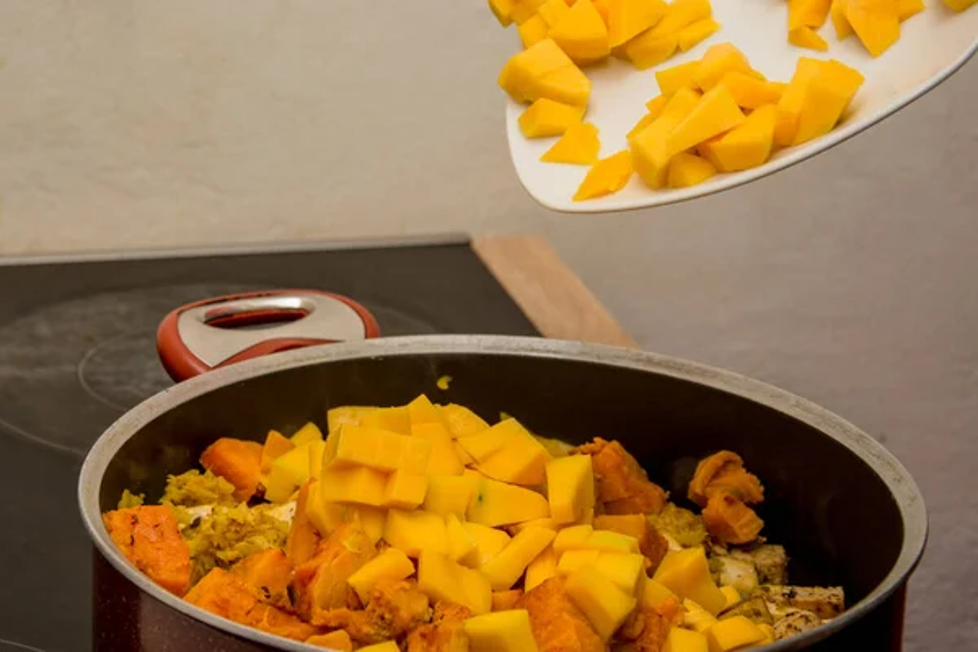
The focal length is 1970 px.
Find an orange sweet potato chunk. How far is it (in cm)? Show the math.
Pixel: (152, 545)
Edges: (121, 509), (188, 585)
Size in pixels = √((188 - 121)² + (585 - 509)²) = 101 px
True size ≈ 2.9 cm
Depth = focal length × true size / size in pixels = 1970 × 2.9 / 101 = 56.6 cm
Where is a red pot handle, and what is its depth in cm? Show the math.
Pixel: (256, 328)
Edges: (157, 343), (369, 312)
Size in pixels = √((369 - 157)² + (343 - 312)²) = 214 px
True size ≈ 7.9 cm
Depth = focal length × true size / size in pixels = 1970 × 7.9 / 214 = 72.7 cm
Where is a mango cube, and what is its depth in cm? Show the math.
Pixel: (515, 558)
Edges: (489, 582), (546, 528)
Size in pixels = √((546 - 489)² + (582 - 528)²) = 79 px
True size ≈ 2.2 cm
Depth = focal length × true size / size in pixels = 1970 × 2.2 / 79 = 54.9 cm
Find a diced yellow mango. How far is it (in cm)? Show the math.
Pixel: (375, 450)
Edges: (325, 447), (431, 455)
Size in pixels = √((431 - 325)² + (455 - 447)²) = 106 px
True size ≈ 3.0 cm
Depth = focal length × true size / size in pixels = 1970 × 3.0 / 106 = 55.8 cm
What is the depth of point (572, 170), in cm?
64.0
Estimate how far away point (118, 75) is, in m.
0.99
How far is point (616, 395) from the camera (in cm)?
64.5
